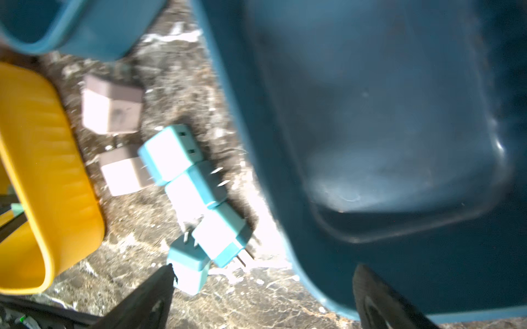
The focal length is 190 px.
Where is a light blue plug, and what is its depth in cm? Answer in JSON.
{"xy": [169, 152], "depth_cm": 17.1}
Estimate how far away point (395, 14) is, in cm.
12.8
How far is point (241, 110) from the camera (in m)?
0.108
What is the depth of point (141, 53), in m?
0.190
